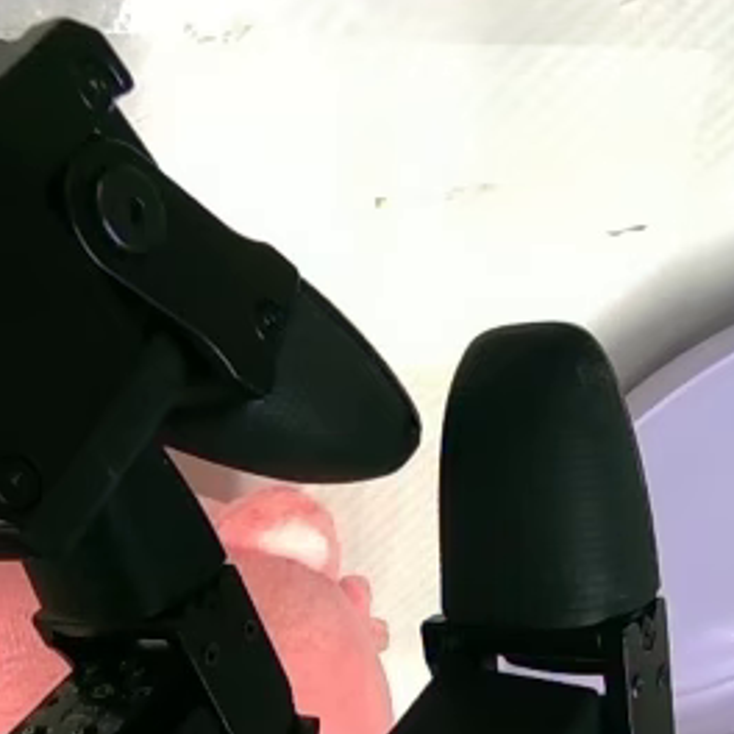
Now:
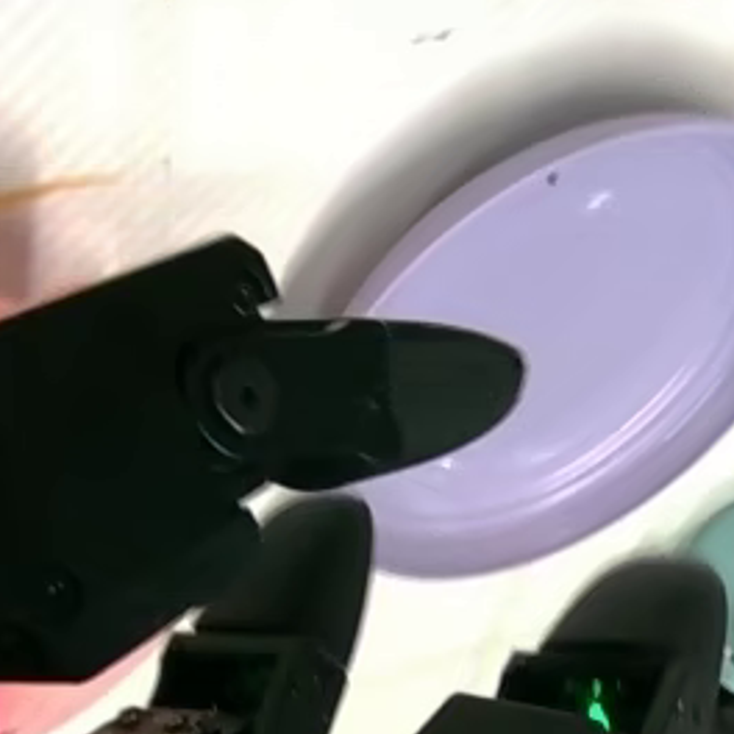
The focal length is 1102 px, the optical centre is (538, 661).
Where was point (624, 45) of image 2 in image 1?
out of view
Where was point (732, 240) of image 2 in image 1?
out of view
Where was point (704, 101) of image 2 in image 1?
out of view
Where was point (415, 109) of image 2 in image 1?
[611, 299]
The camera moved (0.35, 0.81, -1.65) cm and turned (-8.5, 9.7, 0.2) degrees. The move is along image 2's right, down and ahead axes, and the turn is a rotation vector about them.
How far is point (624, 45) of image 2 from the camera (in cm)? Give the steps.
Same point in image 1: out of view, so can't triangulate
Depth by eye ≈ 29.9 cm
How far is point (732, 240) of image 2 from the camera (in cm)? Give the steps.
Same point in image 1: out of view, so can't triangulate
Depth by eye ≈ 37.6 cm
